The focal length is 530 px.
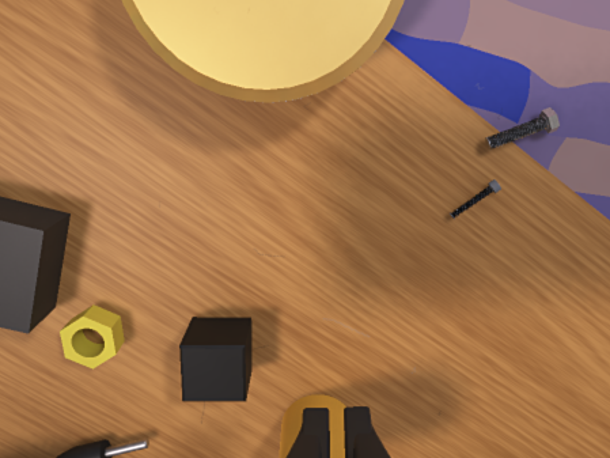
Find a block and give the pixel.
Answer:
[216,359]

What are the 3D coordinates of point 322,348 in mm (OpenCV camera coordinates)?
(7, 48, 220)

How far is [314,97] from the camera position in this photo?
189 mm

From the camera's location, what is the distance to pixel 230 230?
0.204 meters

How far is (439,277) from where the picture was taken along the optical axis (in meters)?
0.210

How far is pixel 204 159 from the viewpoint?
0.196 meters

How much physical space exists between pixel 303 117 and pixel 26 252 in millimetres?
105

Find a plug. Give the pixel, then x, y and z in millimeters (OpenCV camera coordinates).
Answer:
(94, 455), at (-85, 91, 224)

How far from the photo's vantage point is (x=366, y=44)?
0.150m

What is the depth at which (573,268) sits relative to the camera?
20.8 centimetres

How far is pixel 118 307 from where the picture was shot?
215mm

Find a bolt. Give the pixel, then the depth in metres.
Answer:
(477, 197), 0.196 metres

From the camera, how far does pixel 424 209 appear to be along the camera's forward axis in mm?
201

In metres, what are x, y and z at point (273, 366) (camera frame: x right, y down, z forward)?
(-0.013, 0.056, 0.222)

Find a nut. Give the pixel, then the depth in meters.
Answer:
(88, 348), 0.215 meters
